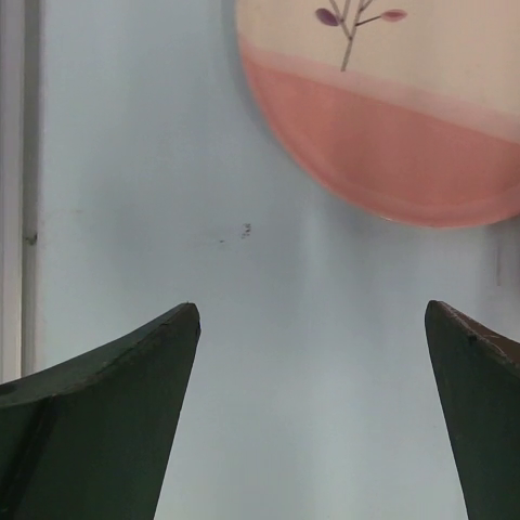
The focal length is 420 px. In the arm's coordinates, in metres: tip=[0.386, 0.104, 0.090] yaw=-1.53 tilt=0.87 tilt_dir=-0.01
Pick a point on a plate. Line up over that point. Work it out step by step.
Plate: at (438, 113)
Going straight down, the gripper lands at: (304, 294)
Error right in the image ~ 0.071 m
Error up in the image ~ 0.094 m
Image right, in the arm's axes = (cos(yaw), sin(yaw)) = (cos(-1.53), sin(-1.53)) = (0.041, -0.999)
Image up, in the arm's axes = (-sin(yaw), cos(yaw)) = (0.999, 0.041)
Move = error right * image right + error up * image up = 0.071 * (0.041, -0.999) + 0.094 * (0.999, 0.041) = (0.097, -0.067) m
Goal = tip + move = (0.386, 0.104) + (0.097, -0.067) = (0.483, 0.037) m
Length of the move = sqrt(0.097**2 + (-0.067)**2) = 0.118 m
Lined up already (within 0.02 m)? 0.118 >= 0.02, so no
